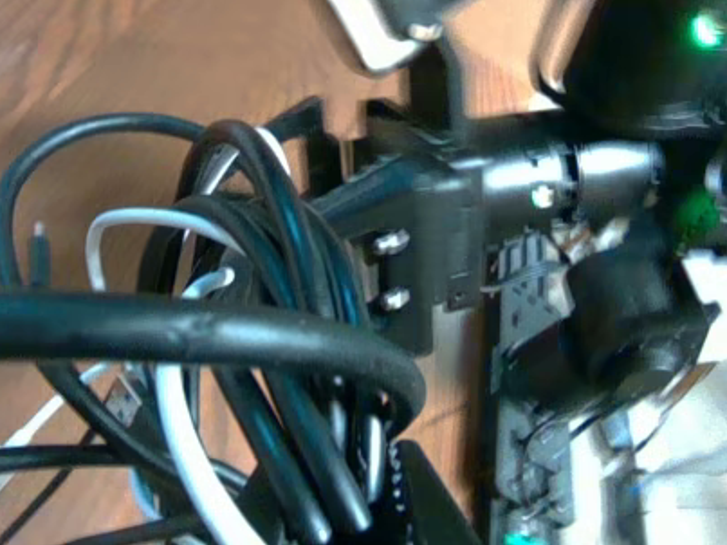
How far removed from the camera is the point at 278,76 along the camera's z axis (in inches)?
23.56

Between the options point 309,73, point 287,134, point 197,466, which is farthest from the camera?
point 309,73

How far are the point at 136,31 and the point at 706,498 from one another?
84.06 inches

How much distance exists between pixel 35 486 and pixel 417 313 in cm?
22.0

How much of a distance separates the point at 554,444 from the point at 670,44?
31.5 cm

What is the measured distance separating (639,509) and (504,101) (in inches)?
57.02

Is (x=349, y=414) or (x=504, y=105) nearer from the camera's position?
(x=349, y=414)

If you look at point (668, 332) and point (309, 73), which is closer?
point (668, 332)

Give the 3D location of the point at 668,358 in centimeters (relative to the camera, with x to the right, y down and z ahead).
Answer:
(17.2, 4.8, 34.0)

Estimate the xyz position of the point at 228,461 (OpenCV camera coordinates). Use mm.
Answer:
(-80, 111, 343)

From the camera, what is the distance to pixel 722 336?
33.6 centimetres

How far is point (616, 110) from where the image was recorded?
220mm

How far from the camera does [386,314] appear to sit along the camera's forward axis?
0.670ft

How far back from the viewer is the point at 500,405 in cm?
44.3

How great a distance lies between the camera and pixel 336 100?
62.8 cm

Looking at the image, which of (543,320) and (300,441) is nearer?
(300,441)

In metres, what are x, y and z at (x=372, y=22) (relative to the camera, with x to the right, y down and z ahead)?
(0.003, -0.086, 0.199)

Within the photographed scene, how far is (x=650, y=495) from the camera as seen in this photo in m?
1.79

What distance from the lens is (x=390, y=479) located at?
0.08 metres

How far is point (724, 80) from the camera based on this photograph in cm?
21.5

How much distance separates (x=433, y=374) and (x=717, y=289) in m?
0.21

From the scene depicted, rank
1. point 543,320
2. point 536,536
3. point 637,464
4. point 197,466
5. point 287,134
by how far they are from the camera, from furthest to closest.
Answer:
point 637,464 → point 543,320 → point 536,536 → point 287,134 → point 197,466

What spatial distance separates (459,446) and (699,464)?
188.9 cm
